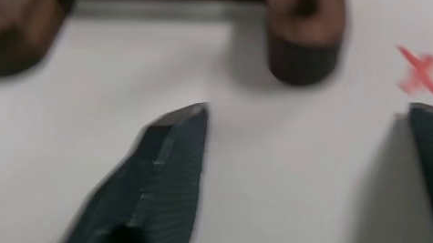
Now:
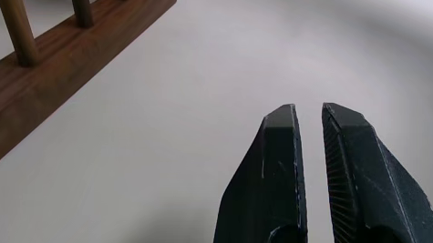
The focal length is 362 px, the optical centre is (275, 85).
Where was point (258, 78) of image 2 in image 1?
out of view
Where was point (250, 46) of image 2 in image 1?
out of view
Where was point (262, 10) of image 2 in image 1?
out of view
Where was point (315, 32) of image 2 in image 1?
out of view
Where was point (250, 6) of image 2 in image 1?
out of view
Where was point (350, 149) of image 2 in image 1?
on the gripper
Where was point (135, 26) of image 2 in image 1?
out of view
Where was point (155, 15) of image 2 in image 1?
out of view
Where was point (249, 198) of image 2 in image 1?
on the gripper
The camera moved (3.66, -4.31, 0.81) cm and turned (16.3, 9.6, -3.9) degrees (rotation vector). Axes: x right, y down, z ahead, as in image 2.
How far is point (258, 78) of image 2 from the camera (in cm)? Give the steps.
Same point in image 1: out of view, so can't triangulate
Depth ~ 20.8 cm
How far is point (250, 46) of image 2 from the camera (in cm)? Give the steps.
Same point in image 1: out of view, so can't triangulate
Depth ~ 23.4 cm
